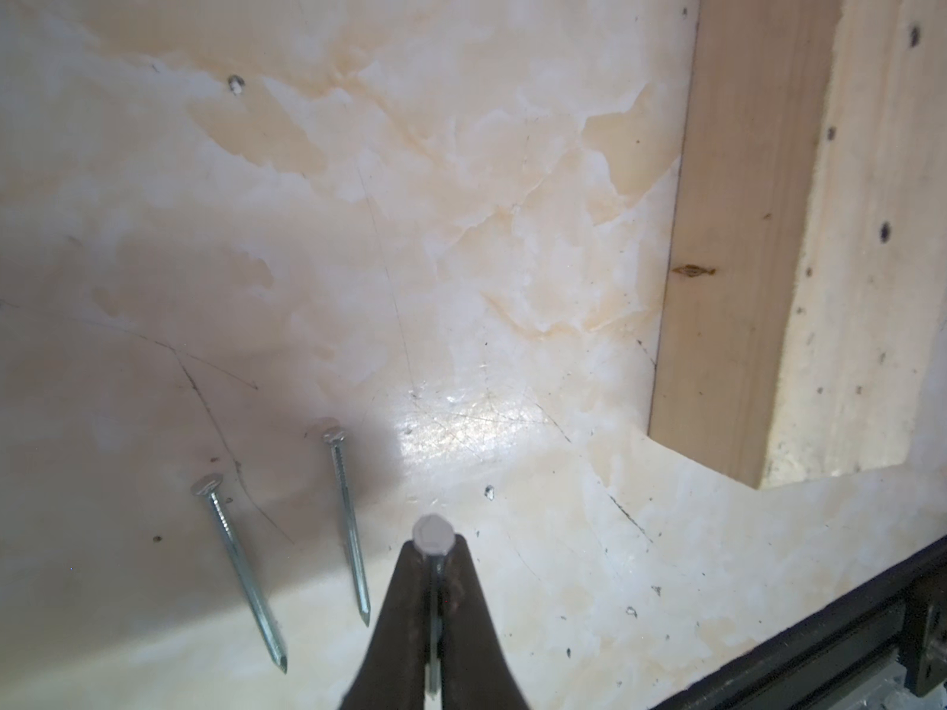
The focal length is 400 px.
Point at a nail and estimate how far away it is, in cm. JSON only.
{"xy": [203, 489], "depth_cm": 9.8}
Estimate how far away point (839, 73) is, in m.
0.096
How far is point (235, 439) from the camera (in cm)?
10.0
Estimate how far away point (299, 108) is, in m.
0.094
